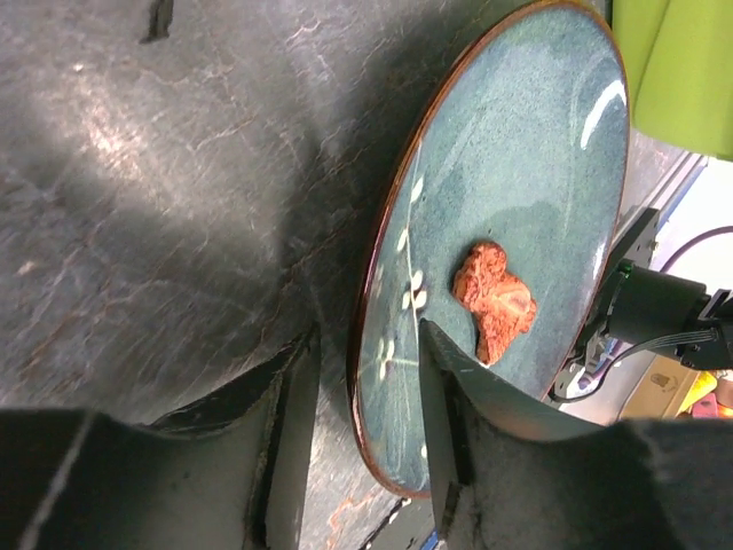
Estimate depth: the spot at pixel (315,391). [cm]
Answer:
13.3 centimeters or so.
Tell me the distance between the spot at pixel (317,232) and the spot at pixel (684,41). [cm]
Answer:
~20.3 centimeters
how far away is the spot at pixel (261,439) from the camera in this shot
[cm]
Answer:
7.2 centimeters.
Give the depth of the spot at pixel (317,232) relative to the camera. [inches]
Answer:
Close to 5.6 inches.
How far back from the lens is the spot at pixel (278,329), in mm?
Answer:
It's 142 millimeters away.
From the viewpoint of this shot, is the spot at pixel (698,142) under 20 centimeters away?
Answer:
no
